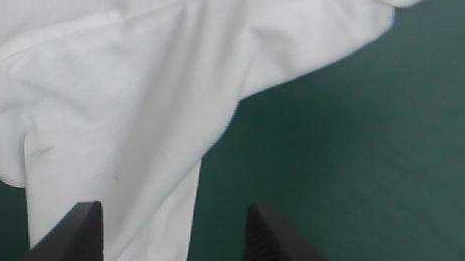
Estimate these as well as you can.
The gripper's vertical error to the white T-shirt seen at [81, 37], expressed in its own frame, is 2.3 cm up.
The approach-axis offset between the TCP and the white T-shirt seen at [81, 37] is 12.4 cm.
The off-center distance of the white T-shirt seen at [81, 37] from the gripper centerline is 4.2 cm left.
